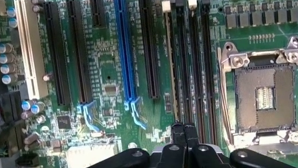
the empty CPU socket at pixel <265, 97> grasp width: 5 centimetres.
